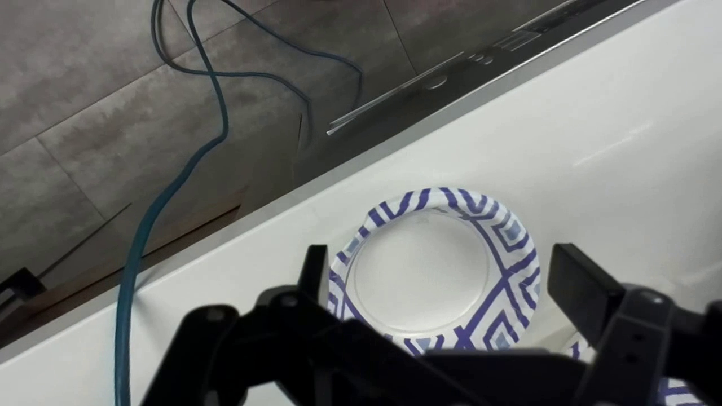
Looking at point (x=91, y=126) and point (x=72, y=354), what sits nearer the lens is point (x=72, y=354).
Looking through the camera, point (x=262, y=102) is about 106.4 cm away.
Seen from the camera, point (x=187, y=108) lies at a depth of 105.6 cm.
